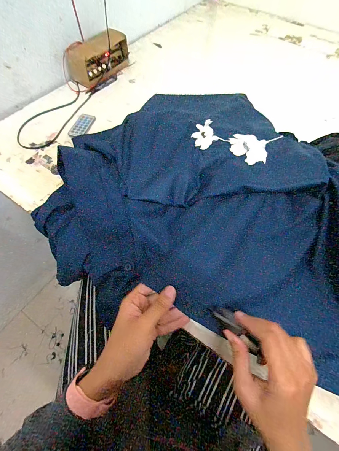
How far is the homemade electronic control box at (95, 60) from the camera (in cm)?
66.1
